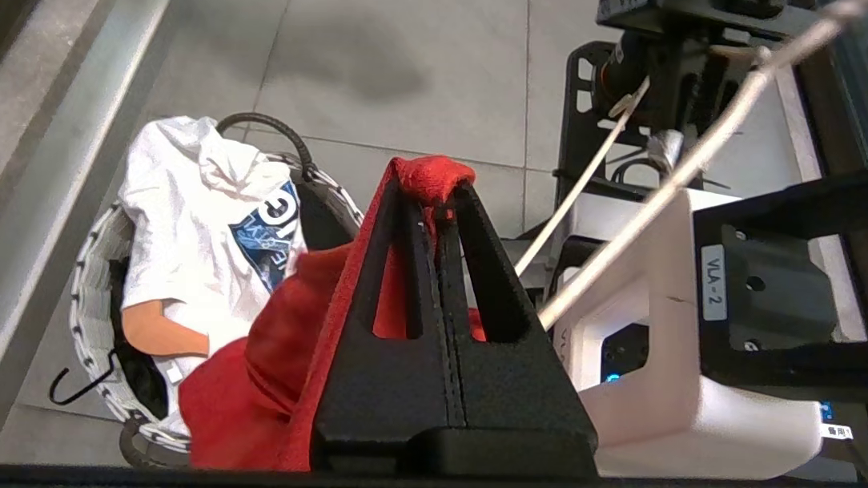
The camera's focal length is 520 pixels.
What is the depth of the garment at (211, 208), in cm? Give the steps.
Real size ≈ 21.6 cm
Endpoints: (162, 300), (246, 145)
Apparent size = √((246 - 162)² + (300 - 145)²) = 176 px
Depth = focal length × real size / apparent size = 520 × 21.6 / 176 = 63.8 cm
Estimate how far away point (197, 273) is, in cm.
64.1
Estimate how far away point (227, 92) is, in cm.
119.4
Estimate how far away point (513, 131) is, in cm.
117.9
